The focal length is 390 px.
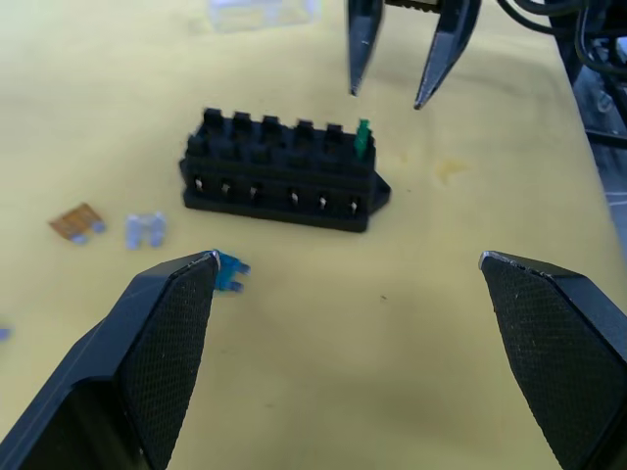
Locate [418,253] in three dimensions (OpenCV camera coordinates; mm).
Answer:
(50, 10, 179)

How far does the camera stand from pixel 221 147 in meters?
0.18

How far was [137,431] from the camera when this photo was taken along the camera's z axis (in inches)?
2.39

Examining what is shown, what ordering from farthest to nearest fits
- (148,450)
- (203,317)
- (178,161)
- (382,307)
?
(178,161) → (382,307) → (203,317) → (148,450)

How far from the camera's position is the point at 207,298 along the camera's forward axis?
9.6 centimetres

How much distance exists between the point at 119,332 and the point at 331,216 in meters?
0.13

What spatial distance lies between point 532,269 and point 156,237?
154 millimetres

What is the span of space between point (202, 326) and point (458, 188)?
16.6cm

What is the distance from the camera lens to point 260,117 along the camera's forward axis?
0.24 m

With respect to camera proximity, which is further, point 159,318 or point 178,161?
point 178,161

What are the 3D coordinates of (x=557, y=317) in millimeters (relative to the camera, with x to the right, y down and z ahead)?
(46, 16, 71)

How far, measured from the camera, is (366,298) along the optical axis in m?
0.16

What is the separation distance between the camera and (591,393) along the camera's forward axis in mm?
62

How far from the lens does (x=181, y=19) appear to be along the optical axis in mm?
344

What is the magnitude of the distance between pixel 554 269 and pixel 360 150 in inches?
4.49

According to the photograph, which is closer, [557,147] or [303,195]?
[303,195]

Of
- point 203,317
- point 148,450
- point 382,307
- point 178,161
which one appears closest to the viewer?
point 148,450

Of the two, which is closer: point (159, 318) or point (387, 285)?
point (159, 318)

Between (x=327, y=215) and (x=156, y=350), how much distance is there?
12.7 centimetres

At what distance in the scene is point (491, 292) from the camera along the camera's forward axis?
101mm

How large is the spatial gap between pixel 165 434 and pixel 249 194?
0.433 feet

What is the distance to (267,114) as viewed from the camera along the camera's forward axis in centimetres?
24.3

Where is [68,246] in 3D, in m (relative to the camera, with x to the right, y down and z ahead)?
(-0.110, 0.007, 0.172)
